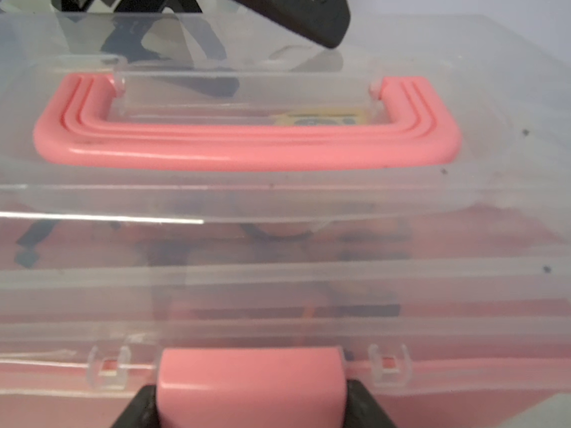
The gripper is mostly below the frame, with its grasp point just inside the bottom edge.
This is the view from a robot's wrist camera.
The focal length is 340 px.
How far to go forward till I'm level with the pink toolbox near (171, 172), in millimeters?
26 millimeters
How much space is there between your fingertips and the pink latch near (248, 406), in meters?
0.018 meters
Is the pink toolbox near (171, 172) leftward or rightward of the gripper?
Left
